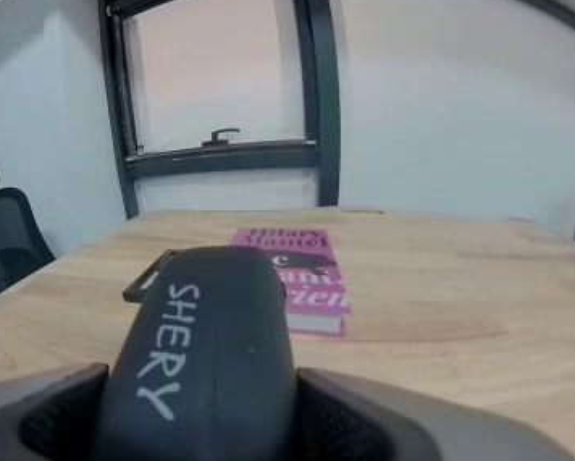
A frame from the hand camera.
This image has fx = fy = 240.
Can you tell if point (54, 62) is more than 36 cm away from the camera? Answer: Yes.
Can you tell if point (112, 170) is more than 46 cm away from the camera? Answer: Yes.
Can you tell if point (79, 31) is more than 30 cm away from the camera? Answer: Yes.
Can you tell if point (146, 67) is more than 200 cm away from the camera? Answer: No.
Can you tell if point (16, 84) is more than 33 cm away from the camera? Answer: Yes.
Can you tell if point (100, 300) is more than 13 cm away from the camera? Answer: Yes.
